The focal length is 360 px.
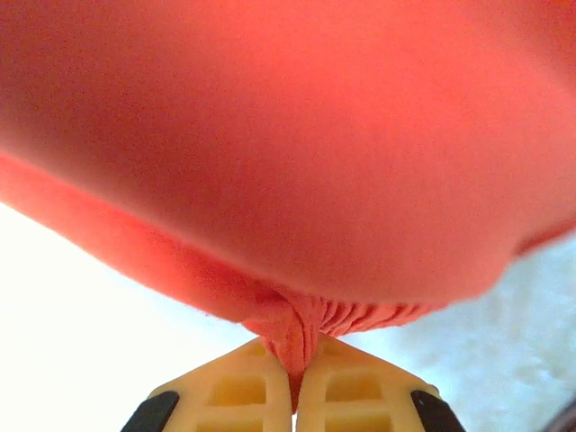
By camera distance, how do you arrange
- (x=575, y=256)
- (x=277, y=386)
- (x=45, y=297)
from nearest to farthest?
(x=277, y=386) → (x=45, y=297) → (x=575, y=256)

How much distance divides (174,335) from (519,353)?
0.194m

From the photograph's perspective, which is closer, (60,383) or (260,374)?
(260,374)

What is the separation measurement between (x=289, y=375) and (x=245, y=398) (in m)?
0.010

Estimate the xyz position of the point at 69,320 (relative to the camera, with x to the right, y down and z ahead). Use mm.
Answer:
(-64, 29, 102)

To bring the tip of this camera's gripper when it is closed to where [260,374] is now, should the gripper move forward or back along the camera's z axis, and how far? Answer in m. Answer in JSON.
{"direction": "back", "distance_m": 0.023}

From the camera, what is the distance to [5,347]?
98 millimetres

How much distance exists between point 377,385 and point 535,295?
0.556ft

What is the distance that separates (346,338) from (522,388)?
148 millimetres

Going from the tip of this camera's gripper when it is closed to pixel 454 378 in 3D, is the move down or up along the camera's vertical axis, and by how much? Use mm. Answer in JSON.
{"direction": "down", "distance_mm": 48}

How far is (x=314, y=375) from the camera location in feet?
0.230

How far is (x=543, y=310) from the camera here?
196mm

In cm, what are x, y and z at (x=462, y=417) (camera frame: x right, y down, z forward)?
(9.9, 11.2, 19.9)

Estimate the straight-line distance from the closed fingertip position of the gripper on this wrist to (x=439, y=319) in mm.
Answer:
100

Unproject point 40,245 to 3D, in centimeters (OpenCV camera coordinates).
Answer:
(-6.6, 0.7, 9.3)

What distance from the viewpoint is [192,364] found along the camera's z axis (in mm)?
122

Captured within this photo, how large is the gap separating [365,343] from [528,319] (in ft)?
0.356

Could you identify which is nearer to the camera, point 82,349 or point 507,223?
point 82,349

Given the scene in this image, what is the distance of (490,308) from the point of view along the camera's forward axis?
0.177m

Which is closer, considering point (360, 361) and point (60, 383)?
point (360, 361)

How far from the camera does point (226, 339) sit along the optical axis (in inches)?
4.88

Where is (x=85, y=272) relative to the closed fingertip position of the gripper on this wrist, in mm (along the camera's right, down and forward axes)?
(-58, -20, 7)

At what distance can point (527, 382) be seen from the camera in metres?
0.214

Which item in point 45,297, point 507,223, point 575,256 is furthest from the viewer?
point 575,256

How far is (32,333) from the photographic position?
0.326 ft

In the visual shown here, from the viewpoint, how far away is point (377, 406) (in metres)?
0.059
